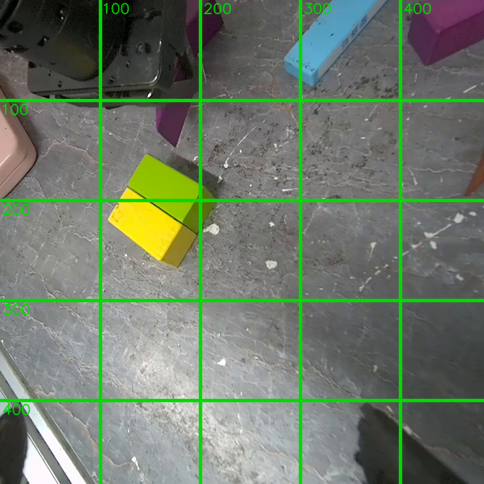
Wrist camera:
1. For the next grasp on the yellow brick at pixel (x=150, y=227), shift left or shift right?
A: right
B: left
B: left
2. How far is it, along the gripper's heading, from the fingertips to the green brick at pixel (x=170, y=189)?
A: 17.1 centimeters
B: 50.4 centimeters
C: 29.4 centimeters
A: 17.1 centimeters
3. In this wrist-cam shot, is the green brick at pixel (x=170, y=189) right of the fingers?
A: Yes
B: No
B: No
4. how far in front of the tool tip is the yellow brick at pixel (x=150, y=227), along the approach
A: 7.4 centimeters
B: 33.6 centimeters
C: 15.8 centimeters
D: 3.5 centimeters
C: 15.8 centimeters
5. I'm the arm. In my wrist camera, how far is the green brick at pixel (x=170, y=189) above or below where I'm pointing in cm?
Up: 0.4 centimeters
